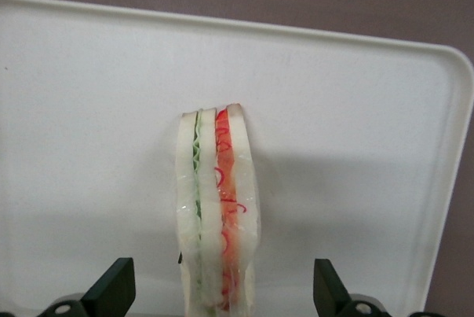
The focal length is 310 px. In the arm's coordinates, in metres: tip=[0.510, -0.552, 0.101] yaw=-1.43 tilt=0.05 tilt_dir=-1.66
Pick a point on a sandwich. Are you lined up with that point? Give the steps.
Sandwich: pixel (216, 224)
Spot straight below the gripper: (227, 250)
Gap right in the image ≈ -0.005 m
Gap up in the image ≈ 0.014 m
Image right, in the arm's axes = (cos(yaw), sin(yaw)) = (cos(-1.43), sin(-1.43)) = (0.140, -0.990)
Image up, in the arm's axes = (-sin(yaw), cos(yaw)) = (0.990, 0.140)
Move = gap right · image right + gap up · image up = -0.005 · (0.140, -0.990) + 0.014 · (0.990, 0.140) = (0.013, 0.007) m
Goal = tip + move = (0.510, -0.552) + (0.013, 0.007) = (0.523, -0.545) m
Distance to move = √(0.013² + 0.007²) = 0.015 m
Lined up (within 0.02 m)? 0.015 < 0.02, so yes
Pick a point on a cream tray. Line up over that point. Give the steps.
Cream tray: pixel (91, 130)
Spot straight below the gripper: (227, 250)
Gap right in the image ≈ -0.105 m
Gap up in the image ≈ 0.066 m
Image right, in the arm's axes = (cos(yaw), sin(yaw)) = (cos(-1.43), sin(-1.43)) = (0.140, -0.990)
Image up, in the arm's axes = (-sin(yaw), cos(yaw)) = (0.990, 0.140)
Move = gap right · image right + gap up · image up = -0.105 · (0.140, -0.990) + 0.066 · (0.990, 0.140) = (0.051, 0.113) m
Goal = tip + move = (0.510, -0.552) + (0.051, 0.113) = (0.561, -0.439) m
Distance to move = √(0.051² + 0.113²) = 0.124 m
Lined up to begin with (within 0.02 m)? 0.124 ≥ 0.02, so no
